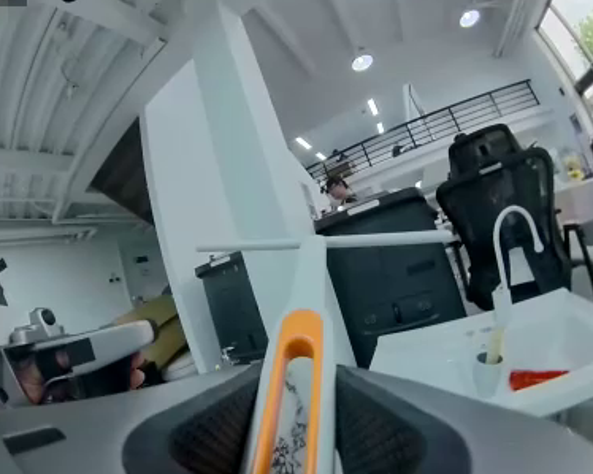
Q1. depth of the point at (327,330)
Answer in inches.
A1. Looks like 4.3 inches.

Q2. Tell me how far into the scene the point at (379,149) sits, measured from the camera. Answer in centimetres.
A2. Depth: 549.2 centimetres.

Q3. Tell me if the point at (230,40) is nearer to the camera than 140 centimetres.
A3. Yep.

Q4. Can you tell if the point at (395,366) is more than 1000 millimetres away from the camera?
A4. Nope.

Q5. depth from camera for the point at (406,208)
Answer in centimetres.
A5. The depth is 90.9 centimetres.

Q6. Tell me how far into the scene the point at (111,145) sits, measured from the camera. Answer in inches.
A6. It's roughly 68.6 inches from the lens.

